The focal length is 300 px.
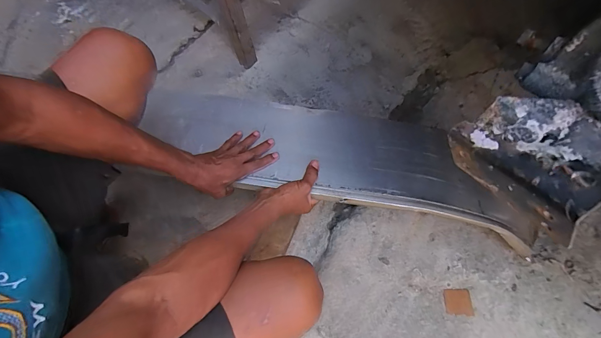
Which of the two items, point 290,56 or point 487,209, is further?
point 290,56

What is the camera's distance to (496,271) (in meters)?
0.656

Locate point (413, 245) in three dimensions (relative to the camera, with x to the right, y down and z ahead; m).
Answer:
(0.250, 0.170, 0.674)

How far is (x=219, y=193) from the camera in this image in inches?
22.63

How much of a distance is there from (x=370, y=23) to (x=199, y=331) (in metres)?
0.904

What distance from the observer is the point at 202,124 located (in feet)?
2.176

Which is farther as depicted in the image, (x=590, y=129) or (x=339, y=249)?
(x=339, y=249)

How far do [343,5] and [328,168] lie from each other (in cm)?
61.3

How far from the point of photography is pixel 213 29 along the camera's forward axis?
902mm

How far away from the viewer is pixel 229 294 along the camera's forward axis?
39.7 centimetres

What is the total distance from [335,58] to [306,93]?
14.2cm

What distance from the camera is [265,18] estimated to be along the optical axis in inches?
36.61

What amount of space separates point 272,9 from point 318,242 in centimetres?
71.5

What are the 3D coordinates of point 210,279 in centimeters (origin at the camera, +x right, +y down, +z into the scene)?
(-11.4, 13.9, 38.5)

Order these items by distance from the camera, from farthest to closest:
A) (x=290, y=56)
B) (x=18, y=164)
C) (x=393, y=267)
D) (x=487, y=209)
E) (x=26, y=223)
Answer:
(x=290, y=56)
(x=393, y=267)
(x=487, y=209)
(x=18, y=164)
(x=26, y=223)

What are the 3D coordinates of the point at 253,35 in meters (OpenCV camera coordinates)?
(-0.141, -0.399, 0.909)

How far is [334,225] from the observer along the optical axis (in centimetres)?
71.1

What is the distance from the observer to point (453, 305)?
0.635 meters

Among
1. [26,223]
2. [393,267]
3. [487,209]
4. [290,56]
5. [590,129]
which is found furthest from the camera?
[290,56]

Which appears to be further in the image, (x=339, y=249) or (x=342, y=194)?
(x=339, y=249)

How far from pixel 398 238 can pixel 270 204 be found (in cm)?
32.4

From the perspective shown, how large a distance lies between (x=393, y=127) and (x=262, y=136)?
0.931ft

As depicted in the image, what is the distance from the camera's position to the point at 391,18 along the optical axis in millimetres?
919
